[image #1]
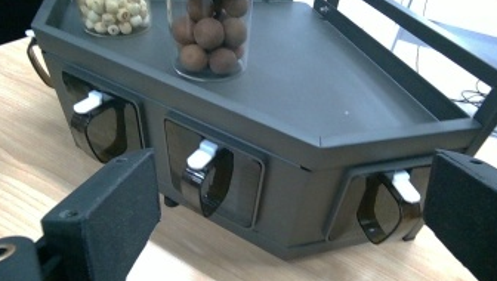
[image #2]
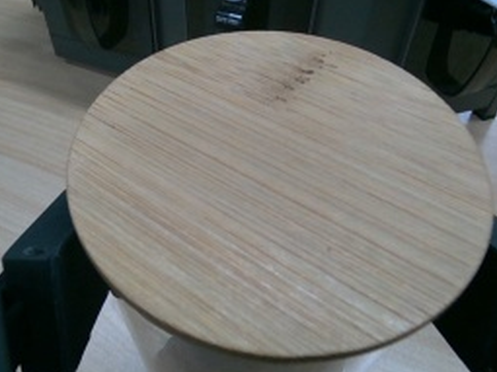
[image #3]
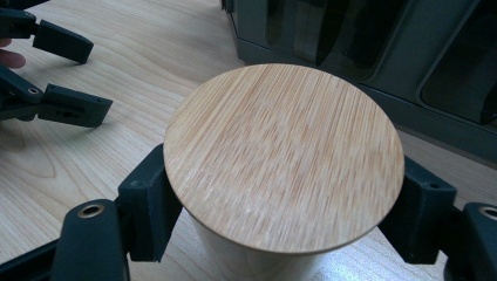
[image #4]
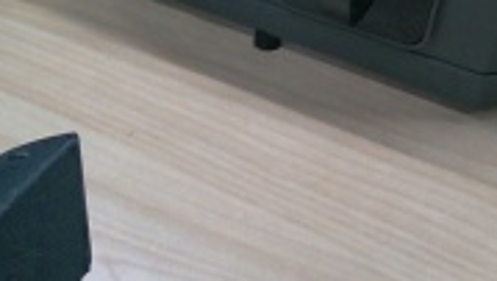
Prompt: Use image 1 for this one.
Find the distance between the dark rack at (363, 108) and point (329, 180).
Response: They're about 7.4cm apart.

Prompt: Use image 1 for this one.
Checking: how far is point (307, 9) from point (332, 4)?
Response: About 3.8cm.

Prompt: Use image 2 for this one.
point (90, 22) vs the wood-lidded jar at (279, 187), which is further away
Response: Point (90, 22) lies farther out.

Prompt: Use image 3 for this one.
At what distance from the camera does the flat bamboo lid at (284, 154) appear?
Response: It's about 6.1cm away.

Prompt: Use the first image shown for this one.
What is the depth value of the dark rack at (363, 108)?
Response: 23.8cm, roughly.

